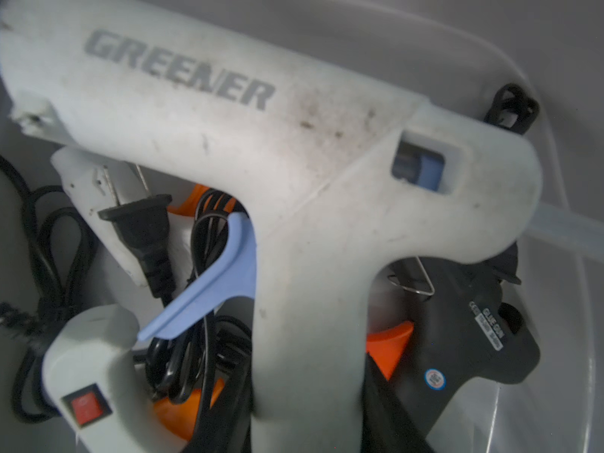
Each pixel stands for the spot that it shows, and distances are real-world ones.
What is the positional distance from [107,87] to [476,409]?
26.7 cm

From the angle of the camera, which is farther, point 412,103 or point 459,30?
point 459,30

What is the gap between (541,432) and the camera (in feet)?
0.54

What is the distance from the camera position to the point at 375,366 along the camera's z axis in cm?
8.5

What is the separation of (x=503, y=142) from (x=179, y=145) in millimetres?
79

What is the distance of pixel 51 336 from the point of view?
94mm

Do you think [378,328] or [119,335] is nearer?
[119,335]

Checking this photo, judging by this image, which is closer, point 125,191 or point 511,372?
point 125,191

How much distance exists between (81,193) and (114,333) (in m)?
0.07

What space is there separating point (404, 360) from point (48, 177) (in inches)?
8.34

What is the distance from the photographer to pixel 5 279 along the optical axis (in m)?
0.12

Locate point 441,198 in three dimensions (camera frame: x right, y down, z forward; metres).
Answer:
(0.034, -0.006, 0.062)

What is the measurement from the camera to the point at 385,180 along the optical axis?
0.197ft

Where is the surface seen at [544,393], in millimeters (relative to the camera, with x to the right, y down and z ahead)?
(156, 100, 164)

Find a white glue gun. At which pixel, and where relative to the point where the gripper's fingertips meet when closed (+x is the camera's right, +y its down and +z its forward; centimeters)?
(261, 156), offset (-1.1, -6.4, -3.7)

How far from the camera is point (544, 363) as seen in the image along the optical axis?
163mm

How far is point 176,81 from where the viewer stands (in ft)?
0.18

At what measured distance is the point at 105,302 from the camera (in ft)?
0.47
